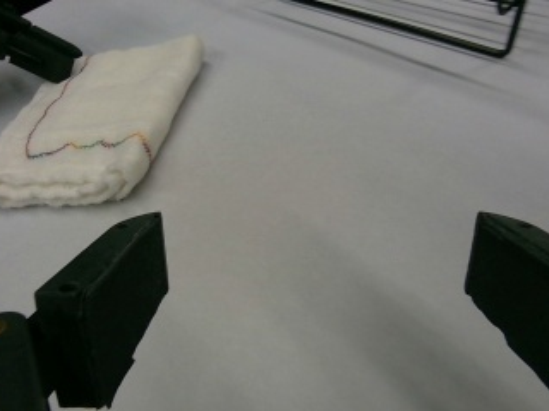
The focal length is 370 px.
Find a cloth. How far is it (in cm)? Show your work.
Location: (69, 156)
Edge pixels: (22, 206), (183, 37)
Size in the image = √((183 - 22)² + (206 - 37)²) = 233 px
True size ≈ 15.4 cm
Depth = focal length · true size / size in the image = 370 · 15.4 / 233 = 24.5 cm
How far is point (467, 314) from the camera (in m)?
0.137
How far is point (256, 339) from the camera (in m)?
0.148
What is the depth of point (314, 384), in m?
0.134
